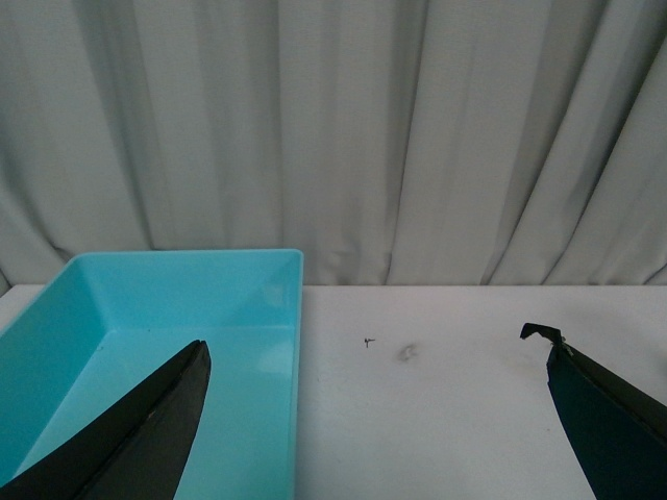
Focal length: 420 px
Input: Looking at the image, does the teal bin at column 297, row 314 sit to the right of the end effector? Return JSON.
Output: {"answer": false}
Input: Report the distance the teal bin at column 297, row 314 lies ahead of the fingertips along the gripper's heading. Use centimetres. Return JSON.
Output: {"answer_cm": 21.6}
